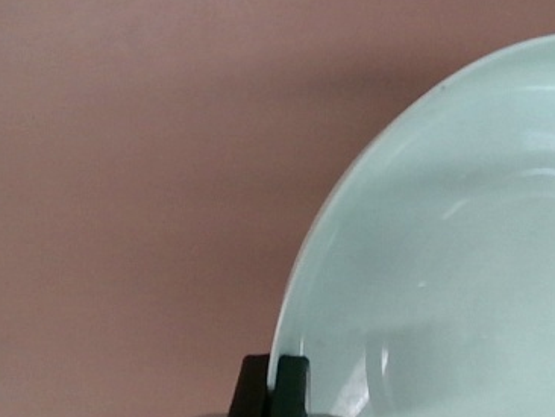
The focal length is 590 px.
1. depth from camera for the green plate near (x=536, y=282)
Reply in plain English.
Estimated at 18.7 centimeters.
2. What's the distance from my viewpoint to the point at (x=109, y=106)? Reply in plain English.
About 54.0 centimeters from the camera.
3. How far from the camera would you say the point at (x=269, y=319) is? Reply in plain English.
55.2 centimeters from the camera.
